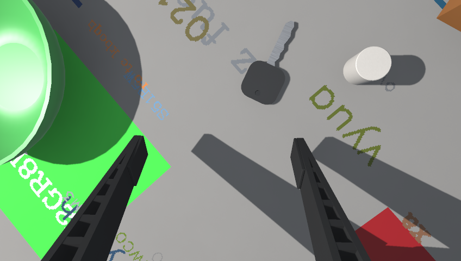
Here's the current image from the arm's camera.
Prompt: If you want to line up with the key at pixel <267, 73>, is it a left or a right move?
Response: The side of the gripper that the key at pixel <267, 73> is on is the right.

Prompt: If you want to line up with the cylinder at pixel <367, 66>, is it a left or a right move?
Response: The side of the gripper that the cylinder at pixel <367, 66> is on is the right.

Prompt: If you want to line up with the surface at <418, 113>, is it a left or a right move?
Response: The side of the gripper that the surface at <418, 113> is on is the right.

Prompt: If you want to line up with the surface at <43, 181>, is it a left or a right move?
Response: The side of the gripper that the surface at <43, 181> is on is the left.

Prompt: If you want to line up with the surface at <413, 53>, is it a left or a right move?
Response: The side of the gripper that the surface at <413, 53> is on is the right.

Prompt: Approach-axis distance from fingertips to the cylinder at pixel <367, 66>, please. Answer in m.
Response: For the fingertips to be even with the cylinder at pixel <367, 66>, the arm must advance 0.013 metres.

